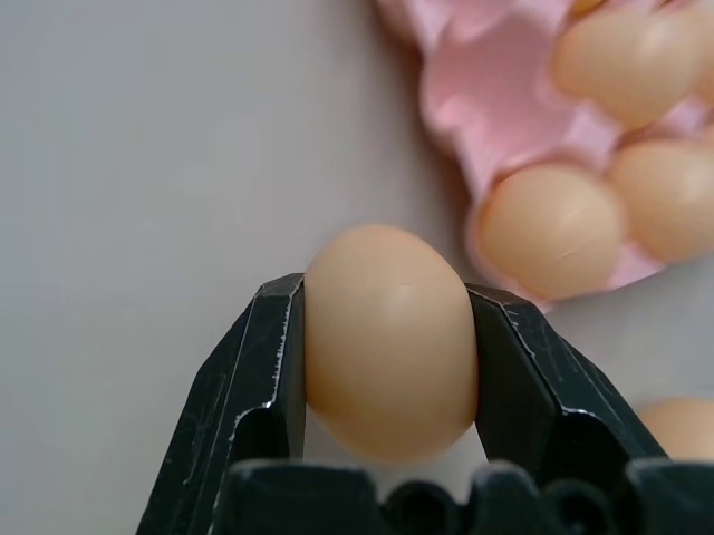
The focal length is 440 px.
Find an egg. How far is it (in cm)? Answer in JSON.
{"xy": [389, 340], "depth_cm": 7.9}
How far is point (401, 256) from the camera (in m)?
0.09
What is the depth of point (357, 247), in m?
0.09
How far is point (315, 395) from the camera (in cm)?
8.5
